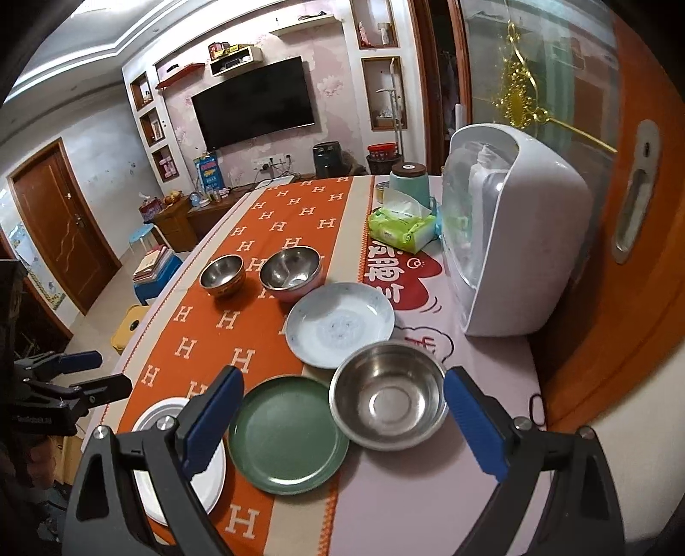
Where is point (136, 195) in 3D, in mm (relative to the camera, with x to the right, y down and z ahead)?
(-3000, -1442, 2703)

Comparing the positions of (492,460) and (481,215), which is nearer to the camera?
(492,460)

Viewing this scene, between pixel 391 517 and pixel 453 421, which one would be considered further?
pixel 453 421

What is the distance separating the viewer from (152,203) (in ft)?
6.492

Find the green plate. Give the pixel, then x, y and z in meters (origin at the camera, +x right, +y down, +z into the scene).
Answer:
[287,432], at (-0.078, 0.188, 0.317)

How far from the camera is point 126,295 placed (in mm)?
2061

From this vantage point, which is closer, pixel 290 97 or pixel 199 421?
pixel 199 421

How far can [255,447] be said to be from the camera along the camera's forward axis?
0.304 metres

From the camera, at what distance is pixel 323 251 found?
60.6 centimetres

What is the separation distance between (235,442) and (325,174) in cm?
193.5

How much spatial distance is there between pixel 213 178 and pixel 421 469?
8.904ft

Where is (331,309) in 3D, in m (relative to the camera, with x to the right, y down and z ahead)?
(-0.023, 0.026, 0.466)

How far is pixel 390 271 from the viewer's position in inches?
20.63

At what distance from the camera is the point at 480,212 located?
10.80 inches

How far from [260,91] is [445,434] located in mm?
2388

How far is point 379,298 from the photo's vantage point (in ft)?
1.457

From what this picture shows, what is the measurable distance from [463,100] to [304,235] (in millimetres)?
640

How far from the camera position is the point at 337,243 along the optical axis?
622mm
